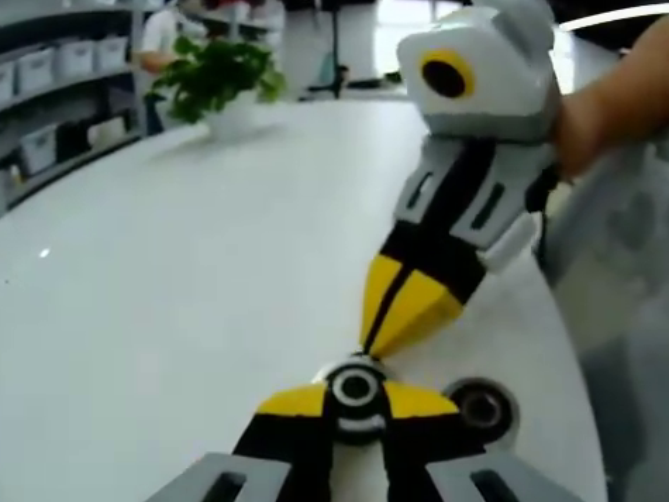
Say how far the wheel seen at [357, 388] is from the spot at [130, 446]. [cm]
12.7 cm
please estimate depth for the wheel seen at [357, 388]
[cm]
12.5 cm
Does the spot at [334, 236] or the spot at [173, 420] sit farther from the camera?
the spot at [334, 236]
Can you tell me whether the spot at [386, 76] or the spot at [545, 157] is closer to the camera?
the spot at [545, 157]
how far is it the spot at [386, 76] to the spot at [545, 157]
[cm]
399.1 cm
whats closer to the camera the spot at [364, 19] or the spot at [130, 446]
the spot at [130, 446]
How far is the spot at [297, 75] from where the picture was taken? [cm]
428.6 cm
